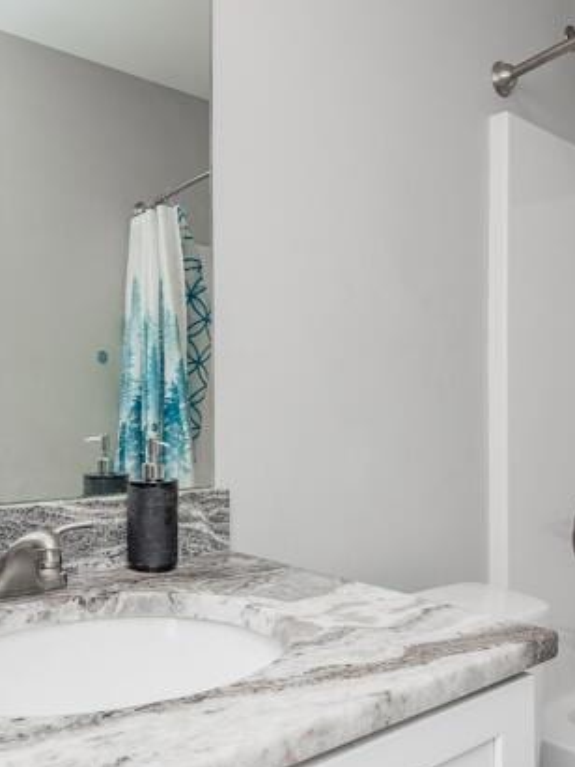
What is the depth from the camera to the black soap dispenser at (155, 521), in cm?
118.9
